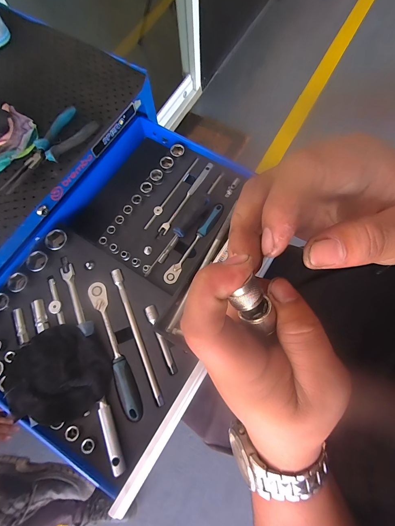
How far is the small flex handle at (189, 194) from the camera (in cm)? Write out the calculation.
Edges: (211, 163), (160, 235)
Physical size across the view ≈ 18.1 cm
Size in the image = √((211 - 160)² + (235 - 163)²) = 88 px
Focal length ≈ 250 px
Depth = focal length × physical size / size in the image = 250 × 18.1 / 88 = 51.4 cm
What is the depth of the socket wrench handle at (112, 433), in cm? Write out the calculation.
Edges: (100, 400), (120, 475)
Physical size across the view ≈ 12.1 cm
Size in the image = √((120 - 100)² + (475 - 400)²) = 78 px
Depth = focal length × physical size / size in the image = 250 × 12.1 / 78 = 38.8 cm
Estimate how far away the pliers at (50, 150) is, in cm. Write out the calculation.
Edges: (0, 190), (98, 122)
Physical size across the view ≈ 20.8 cm
Size in the image = √((98 - 0)² + (190 - 122)²) = 119 px
Depth = focal length × physical size / size in the image = 250 × 20.8 / 119 = 43.7 cm
